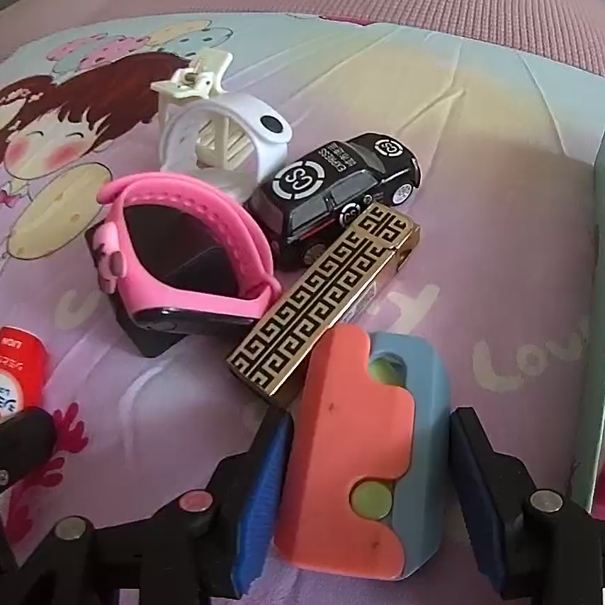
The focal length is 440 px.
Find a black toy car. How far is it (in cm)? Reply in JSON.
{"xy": [340, 192], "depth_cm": 15.1}
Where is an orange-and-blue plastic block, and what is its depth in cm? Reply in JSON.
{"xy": [368, 454], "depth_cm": 10.4}
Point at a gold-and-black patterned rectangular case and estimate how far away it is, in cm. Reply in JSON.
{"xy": [326, 298], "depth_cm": 13.7}
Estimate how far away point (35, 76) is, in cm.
26.9
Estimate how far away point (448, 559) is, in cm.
10.4
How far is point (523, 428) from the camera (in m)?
0.124
